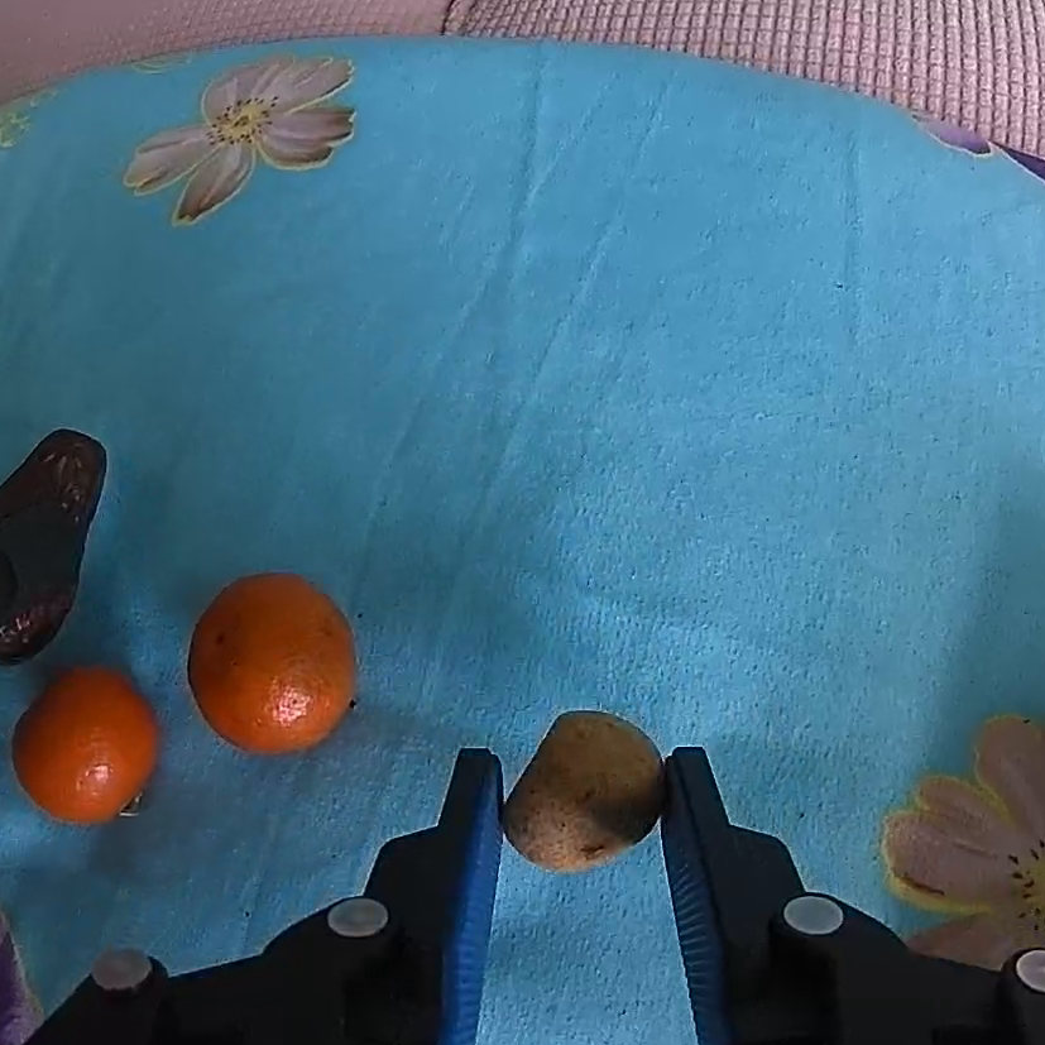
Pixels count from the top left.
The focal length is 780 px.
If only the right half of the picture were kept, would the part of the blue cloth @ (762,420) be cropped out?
no

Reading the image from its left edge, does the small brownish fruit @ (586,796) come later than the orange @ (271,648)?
yes

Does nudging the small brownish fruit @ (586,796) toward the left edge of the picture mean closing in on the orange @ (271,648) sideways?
yes

